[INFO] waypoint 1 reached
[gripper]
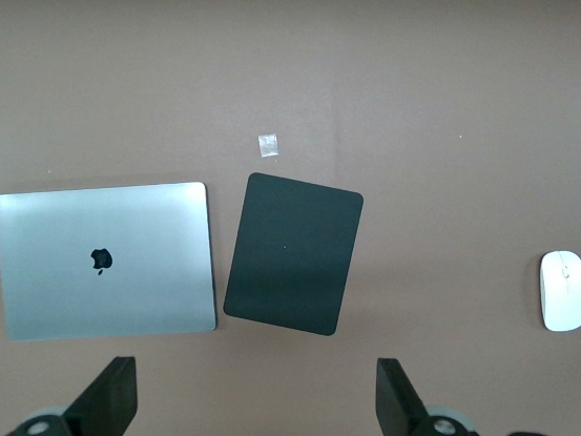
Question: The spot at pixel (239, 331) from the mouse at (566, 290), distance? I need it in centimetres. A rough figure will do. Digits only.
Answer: 45

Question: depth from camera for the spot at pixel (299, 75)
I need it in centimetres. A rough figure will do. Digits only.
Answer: 55

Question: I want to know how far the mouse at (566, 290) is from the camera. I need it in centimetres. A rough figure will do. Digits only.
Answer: 55

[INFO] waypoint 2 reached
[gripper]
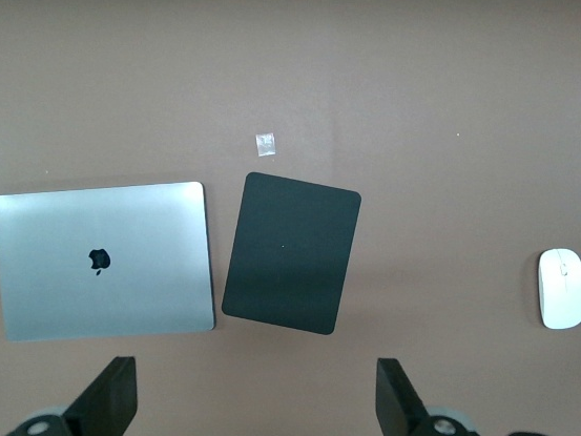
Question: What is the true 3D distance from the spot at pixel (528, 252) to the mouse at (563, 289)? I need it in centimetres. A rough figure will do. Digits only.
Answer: 6

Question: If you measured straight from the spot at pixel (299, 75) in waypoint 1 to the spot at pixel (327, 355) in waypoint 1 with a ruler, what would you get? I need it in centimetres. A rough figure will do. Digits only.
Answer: 39

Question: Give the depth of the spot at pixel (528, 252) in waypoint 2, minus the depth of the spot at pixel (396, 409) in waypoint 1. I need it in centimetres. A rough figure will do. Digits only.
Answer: 45

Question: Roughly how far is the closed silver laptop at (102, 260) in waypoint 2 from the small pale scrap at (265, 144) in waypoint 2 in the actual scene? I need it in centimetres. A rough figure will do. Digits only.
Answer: 28

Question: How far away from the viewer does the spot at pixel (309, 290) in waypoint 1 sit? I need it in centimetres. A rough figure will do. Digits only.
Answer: 58

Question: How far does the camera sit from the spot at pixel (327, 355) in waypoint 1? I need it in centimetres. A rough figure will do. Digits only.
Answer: 58

